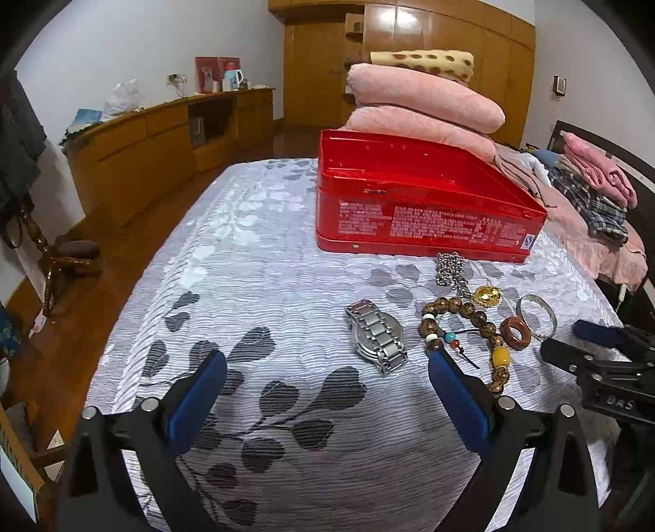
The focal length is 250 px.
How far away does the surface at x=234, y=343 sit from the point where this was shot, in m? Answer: 0.144 m.
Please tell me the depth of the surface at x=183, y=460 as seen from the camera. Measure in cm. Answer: 8.6 cm.
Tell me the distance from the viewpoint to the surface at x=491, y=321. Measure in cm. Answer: 16.5 cm.
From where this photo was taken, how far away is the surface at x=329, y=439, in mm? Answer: 106 mm.
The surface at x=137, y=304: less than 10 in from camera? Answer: Yes.
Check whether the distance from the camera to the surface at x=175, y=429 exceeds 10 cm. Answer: No.
